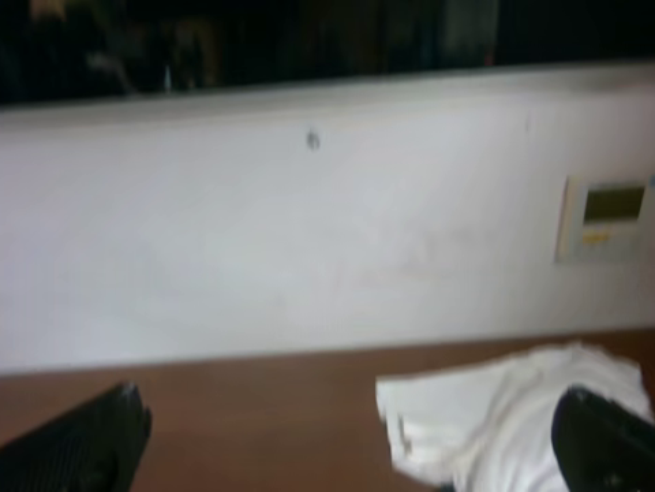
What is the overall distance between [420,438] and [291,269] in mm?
284

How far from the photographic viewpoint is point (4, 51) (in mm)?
572

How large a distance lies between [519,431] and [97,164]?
0.615 meters

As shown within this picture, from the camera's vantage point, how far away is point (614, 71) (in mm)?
541

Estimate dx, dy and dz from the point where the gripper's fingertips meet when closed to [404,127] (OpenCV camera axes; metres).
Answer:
(0.094, -0.185, 0.464)

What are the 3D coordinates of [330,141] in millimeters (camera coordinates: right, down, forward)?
(5, -133, 567)

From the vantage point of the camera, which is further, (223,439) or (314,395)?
(314,395)

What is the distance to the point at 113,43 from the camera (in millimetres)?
566

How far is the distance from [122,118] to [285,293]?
1.042 feet

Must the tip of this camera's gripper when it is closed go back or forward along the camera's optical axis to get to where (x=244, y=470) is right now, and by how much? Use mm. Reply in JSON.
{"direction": "forward", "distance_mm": 425}

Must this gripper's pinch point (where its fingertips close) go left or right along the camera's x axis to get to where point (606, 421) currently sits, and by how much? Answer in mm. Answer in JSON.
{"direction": "right", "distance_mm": 44}

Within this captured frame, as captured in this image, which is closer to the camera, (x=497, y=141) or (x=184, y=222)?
(x=497, y=141)

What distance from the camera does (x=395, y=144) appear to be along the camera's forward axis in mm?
568

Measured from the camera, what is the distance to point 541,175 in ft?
1.921

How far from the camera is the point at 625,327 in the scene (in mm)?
693

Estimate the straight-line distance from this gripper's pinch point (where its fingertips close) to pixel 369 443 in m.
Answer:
0.491

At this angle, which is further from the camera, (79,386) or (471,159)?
(79,386)

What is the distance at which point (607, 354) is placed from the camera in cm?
64.2

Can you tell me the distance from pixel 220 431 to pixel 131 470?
53.3cm

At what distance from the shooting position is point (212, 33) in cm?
56.1

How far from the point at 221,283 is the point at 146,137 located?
0.225m

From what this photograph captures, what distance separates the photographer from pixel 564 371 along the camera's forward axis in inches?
22.68

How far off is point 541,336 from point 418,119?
40.3 cm

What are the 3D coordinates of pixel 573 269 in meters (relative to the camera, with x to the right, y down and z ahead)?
(0.373, 0.036, 0.649)

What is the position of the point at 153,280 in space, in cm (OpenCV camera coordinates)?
(-25.3, 5.1, 65.7)
